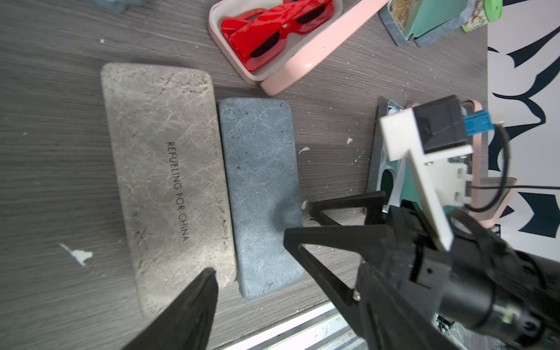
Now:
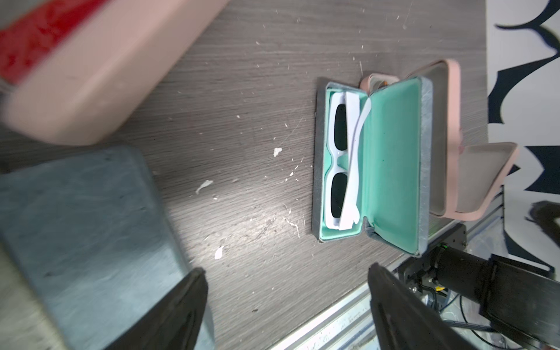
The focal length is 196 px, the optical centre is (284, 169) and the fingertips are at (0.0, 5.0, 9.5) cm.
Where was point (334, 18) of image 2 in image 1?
[393, 59]
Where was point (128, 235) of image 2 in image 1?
[280, 159]
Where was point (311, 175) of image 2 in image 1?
[367, 166]
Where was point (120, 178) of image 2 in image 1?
[283, 119]
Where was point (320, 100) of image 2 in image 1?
[381, 111]
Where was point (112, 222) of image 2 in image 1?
[274, 146]
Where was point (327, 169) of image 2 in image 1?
[381, 163]
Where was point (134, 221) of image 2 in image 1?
[285, 150]
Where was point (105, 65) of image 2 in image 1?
[333, 45]
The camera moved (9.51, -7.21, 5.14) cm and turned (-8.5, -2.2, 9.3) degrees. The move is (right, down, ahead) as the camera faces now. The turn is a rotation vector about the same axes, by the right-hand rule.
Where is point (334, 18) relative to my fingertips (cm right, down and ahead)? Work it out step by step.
Same point in image 1: (393, 59)
Lens distortion: small
With the camera's turn undone = (393, 59) rotated by (8.5, 2.2, -9.3) degrees = (392, -6)
Disparity in x = 392 - 334 = 58 px
Pixels from centre = 392 - 284 = 108 px
Depth = (focal length · move right - pixels from centre · move ahead) / disparity = (196 · 9.51 - 108 · 5.14) / 58 = (1863.96 - 555.12) / 58 = 1308.84 / 58 = 22.6 cm
Right of the camera ≈ 5.9 cm
Down from the camera ≈ -16.3 cm
Offset = (right, down, depth) - fingertips = (5.9, -16.3, 22.6) - (0.0, 5.0, 9.5) = (5.9, -21.3, 13.1) cm
Between the fingers? no
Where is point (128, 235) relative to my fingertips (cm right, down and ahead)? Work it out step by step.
Same point in image 1: (280, 159)
Lens distortion: small
With the camera's turn undone = (280, 159) rotated by (8.5, 2.2, -9.3) degrees = (284, 130)
Disparity in x = 284 - 128 = 156 px
Pixels from centre = 284 - 284 = 0 px
Depth = (focal length · move right - pixels from centre · move ahead) / disparity = (196 · 9.51 - 0 · 5.14) / 156 = (1863.96 - 0) / 156 = 1863.96 / 156 = 11.9 cm
Right of the camera ≈ -9.5 cm
Down from the camera ≈ 3.8 cm
Offset = (right, down, depth) - fingertips = (-9.5, 3.8, 11.9) - (0.0, 5.0, 9.5) = (-9.5, -1.2, 2.4) cm
Between the fingers? no
